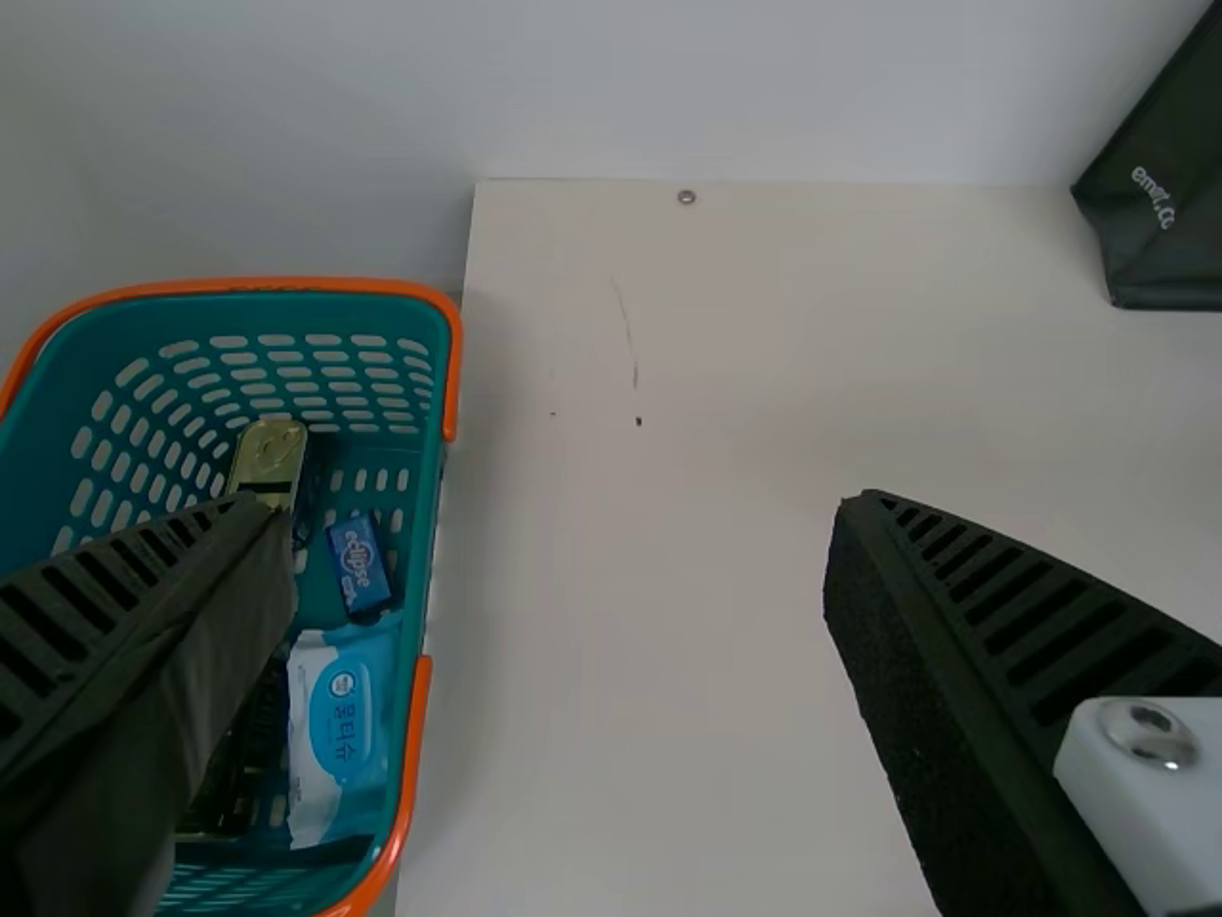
Q1. For a 2.1 centimetres opening, is the small blue box seen at (358,564) narrow enough? Yes or no?
A1. No

Q2. If you measured straight from the white-and-blue packet seen at (340,726) to the small blue box seen at (358,564) with a ruler, what would you get? Round it. Tell me briefly.
A2. About 13 centimetres.

Q3. Estimate the distance between the camera and the white-and-blue packet seen at (340,726). Round it. Answer in a sentence.
A3. I'd say 49 centimetres.

